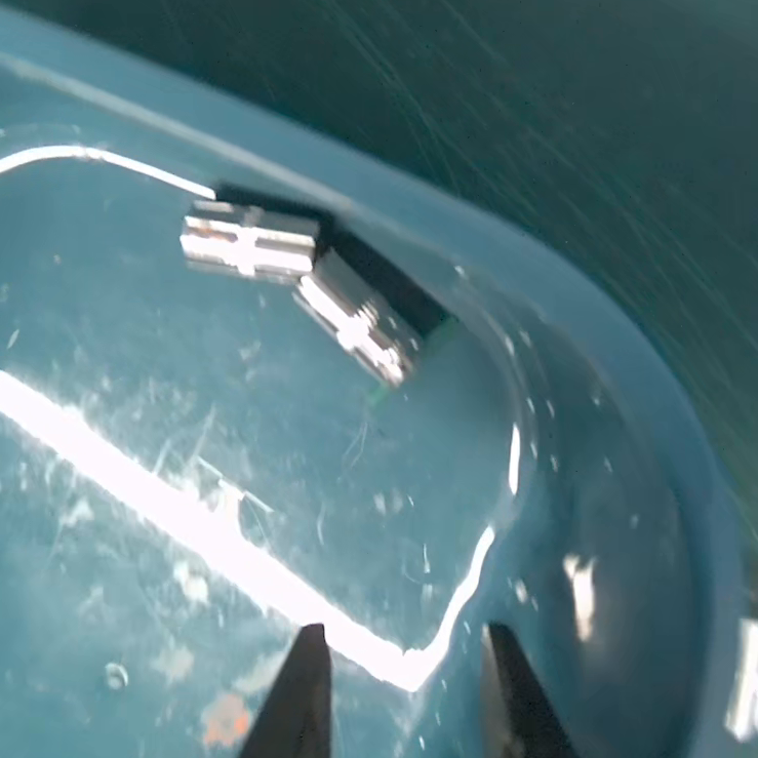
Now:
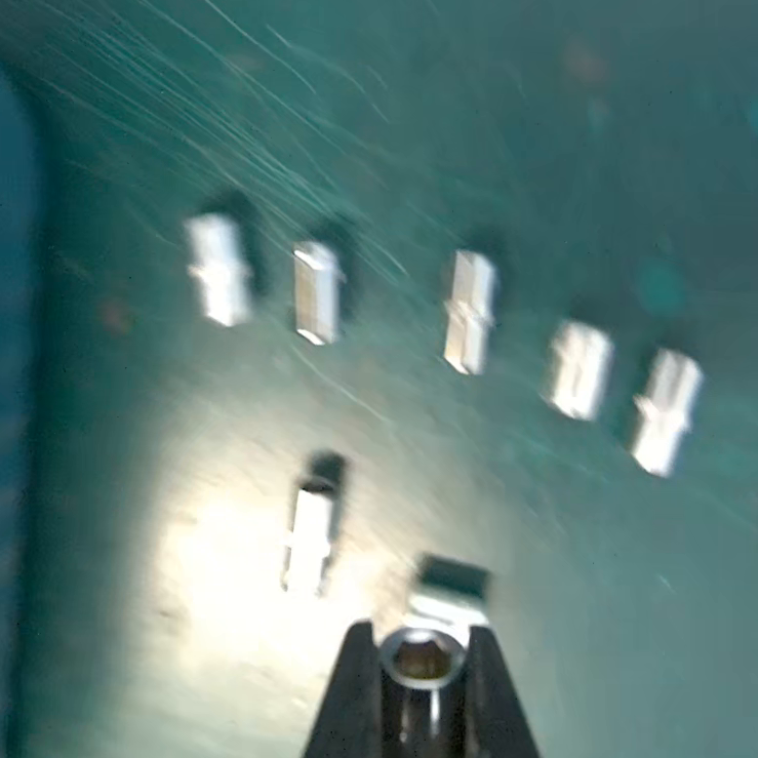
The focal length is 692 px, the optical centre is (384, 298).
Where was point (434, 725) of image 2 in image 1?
moved
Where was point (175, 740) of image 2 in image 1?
out of view
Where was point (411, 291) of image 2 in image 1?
out of view
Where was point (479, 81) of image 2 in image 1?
out of view
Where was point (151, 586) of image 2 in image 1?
out of view
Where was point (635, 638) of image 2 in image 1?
out of view
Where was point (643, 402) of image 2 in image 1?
out of view
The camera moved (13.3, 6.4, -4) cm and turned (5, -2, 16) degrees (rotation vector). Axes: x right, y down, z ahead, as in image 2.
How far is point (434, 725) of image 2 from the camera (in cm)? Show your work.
Match in image 1: it moved, so can't triangulate
Depth ≈ 8.2 cm
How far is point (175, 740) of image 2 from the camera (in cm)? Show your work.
Match in image 1: out of view, so can't triangulate
Depth ≈ 18.6 cm
